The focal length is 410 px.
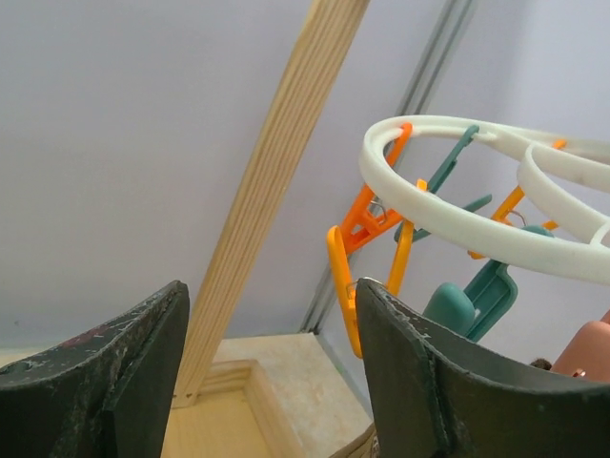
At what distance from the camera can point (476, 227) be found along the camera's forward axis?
0.127 meters

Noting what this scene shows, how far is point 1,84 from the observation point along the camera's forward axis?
415 millimetres

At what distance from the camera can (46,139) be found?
461mm

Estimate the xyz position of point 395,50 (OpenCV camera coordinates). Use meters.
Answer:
(0.132, -0.262, 0.611)

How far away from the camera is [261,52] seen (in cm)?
52.3

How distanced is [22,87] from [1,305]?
0.995ft

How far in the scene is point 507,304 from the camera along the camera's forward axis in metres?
0.137

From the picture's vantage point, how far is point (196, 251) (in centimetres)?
63.9

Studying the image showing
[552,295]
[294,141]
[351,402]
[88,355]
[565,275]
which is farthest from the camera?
[351,402]

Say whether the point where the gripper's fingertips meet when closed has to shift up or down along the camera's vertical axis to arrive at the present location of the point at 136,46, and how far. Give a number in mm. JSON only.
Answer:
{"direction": "up", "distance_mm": 228}

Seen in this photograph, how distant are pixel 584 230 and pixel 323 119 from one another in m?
0.511

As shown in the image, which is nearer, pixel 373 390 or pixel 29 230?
pixel 373 390

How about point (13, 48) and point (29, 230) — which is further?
point (29, 230)

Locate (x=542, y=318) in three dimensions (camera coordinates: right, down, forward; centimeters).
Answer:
(28.3, 10.6, 50.3)

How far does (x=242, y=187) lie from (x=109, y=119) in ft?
0.678

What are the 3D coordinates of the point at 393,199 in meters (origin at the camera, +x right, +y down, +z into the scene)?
(0.030, -0.010, 0.143)

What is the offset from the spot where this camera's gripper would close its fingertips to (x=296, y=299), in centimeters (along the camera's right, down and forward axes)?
(-0.5, 11.5, 65.4)

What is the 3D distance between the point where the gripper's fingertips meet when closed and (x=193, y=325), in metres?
0.356

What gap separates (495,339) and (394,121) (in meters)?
0.445

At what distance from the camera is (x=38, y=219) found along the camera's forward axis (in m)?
0.503

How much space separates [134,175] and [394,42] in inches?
16.19

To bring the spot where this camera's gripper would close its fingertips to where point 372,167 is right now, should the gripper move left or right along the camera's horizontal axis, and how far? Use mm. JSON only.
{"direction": "right", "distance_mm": 37}

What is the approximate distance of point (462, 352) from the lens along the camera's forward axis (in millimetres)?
86

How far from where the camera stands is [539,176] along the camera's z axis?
0.537 ft

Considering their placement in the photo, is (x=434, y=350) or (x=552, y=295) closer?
(x=434, y=350)

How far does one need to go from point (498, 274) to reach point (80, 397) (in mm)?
121

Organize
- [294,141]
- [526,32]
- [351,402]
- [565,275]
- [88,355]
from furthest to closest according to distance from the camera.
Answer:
1. [351,402]
2. [526,32]
3. [294,141]
4. [565,275]
5. [88,355]
